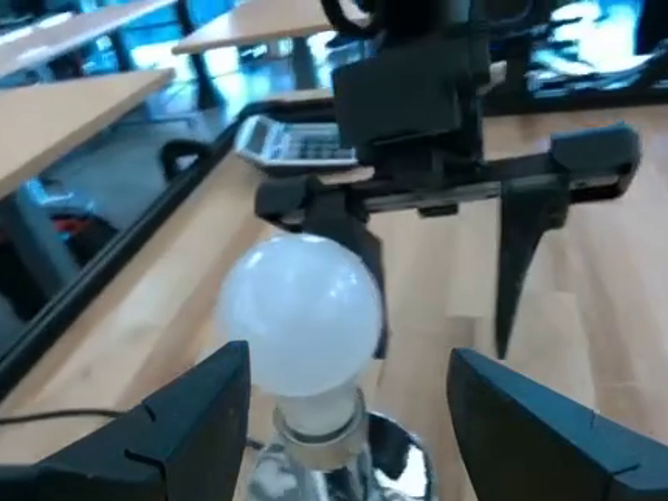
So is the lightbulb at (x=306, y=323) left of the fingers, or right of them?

Left, I think.

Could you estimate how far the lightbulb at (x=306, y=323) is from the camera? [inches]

Roughly 5.7 inches.

